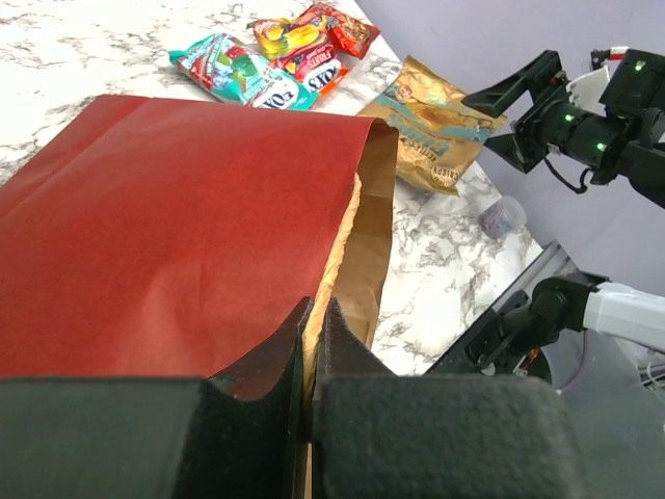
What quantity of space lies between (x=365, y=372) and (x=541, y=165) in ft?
2.66

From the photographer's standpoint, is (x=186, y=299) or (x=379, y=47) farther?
(x=379, y=47)

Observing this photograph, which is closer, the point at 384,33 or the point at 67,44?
the point at 67,44

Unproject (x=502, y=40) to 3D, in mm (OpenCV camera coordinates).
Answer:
(304, -394, 739)

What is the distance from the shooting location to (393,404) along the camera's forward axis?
1.25 inches

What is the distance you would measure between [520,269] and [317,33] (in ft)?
1.70

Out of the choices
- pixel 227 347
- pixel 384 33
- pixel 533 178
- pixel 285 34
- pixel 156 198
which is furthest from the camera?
pixel 384 33

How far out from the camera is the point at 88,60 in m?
0.46

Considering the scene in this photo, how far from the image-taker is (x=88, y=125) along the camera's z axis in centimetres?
32.5

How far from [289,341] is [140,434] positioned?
0.07 metres

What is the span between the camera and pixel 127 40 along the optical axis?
505 millimetres

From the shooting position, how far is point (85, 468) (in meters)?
0.03

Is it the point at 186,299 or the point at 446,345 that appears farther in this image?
the point at 446,345

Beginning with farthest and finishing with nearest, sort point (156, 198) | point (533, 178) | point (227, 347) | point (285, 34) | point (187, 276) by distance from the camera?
point (533, 178), point (285, 34), point (156, 198), point (187, 276), point (227, 347)

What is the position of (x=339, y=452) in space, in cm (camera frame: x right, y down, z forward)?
(0.0, 1.4, 3.0)

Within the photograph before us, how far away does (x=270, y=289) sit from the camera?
165mm

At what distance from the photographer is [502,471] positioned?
0.093ft

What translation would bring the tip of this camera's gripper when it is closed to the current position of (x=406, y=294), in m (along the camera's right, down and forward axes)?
(0.102, 0.035, 0.400)

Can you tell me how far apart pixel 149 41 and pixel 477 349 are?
0.60 meters

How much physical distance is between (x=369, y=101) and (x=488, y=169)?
293 mm

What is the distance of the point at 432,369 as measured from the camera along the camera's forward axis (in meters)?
0.52

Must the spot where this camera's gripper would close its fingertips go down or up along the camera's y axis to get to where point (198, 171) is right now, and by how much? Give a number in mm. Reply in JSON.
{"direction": "up", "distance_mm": 66}

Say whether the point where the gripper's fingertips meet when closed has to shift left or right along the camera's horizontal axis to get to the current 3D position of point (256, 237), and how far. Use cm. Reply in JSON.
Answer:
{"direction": "left", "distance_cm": 2.9}

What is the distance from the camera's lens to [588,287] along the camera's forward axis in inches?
19.33

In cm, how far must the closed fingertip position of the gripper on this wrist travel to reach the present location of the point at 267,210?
6.7

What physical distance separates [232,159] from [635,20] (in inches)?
27.67

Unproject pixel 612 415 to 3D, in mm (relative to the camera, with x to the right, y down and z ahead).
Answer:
(448, 260, 654)
